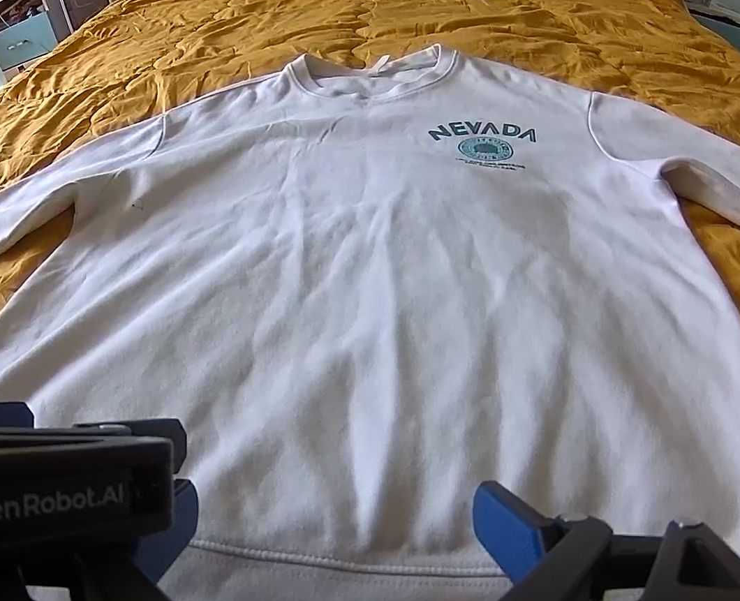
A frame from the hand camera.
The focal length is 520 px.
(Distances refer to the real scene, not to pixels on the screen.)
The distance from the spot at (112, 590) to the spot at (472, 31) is 76.8 centimetres.
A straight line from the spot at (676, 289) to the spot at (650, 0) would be 124.2 centimetres long.
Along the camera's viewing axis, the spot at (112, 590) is 6.1 centimetres out.
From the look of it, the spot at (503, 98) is 50.1 centimetres from the camera.
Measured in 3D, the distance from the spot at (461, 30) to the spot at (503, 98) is 26.4 centimetres.
